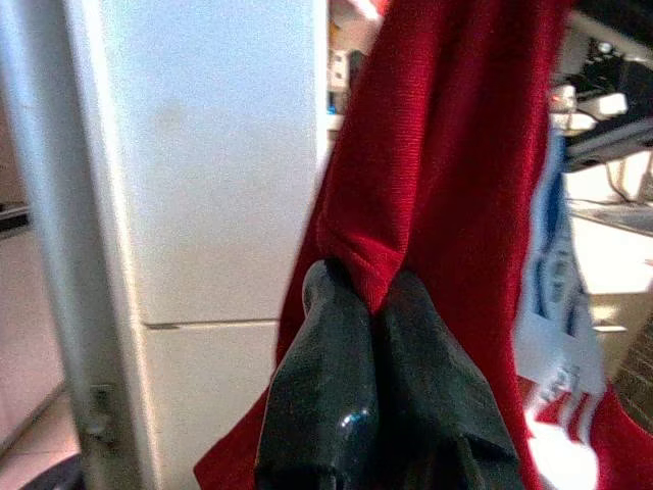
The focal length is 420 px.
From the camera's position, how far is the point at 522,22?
8.4 centimetres

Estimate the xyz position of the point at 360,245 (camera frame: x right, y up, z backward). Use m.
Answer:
(0.006, 0.000, -0.081)

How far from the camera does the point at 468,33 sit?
0.083 metres

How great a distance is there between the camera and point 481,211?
92mm

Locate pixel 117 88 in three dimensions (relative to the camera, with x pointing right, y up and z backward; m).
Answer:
(-0.131, 0.097, -0.254)

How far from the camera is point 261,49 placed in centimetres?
26.3

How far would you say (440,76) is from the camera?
0.271 ft

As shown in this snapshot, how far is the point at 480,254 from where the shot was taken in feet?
0.306

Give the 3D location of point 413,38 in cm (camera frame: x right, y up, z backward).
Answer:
(1.6, 3.8, -7.7)

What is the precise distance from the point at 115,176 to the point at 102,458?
0.702 feet

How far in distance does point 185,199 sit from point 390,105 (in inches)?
8.99

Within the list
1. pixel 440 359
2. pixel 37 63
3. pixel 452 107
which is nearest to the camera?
pixel 440 359

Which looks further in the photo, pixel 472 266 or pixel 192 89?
pixel 192 89

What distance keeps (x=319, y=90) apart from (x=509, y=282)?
219 millimetres

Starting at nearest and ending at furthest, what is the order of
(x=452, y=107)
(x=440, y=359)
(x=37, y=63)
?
(x=440, y=359) → (x=452, y=107) → (x=37, y=63)

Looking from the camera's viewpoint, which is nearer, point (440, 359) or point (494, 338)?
point (440, 359)

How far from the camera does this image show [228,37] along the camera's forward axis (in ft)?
0.845

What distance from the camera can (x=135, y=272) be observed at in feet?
0.933

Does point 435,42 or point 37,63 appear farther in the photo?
point 37,63

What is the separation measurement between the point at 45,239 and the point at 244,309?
13.6 centimetres

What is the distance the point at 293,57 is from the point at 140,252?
0.542ft

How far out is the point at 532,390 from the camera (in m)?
0.139

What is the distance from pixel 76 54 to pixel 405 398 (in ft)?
0.901
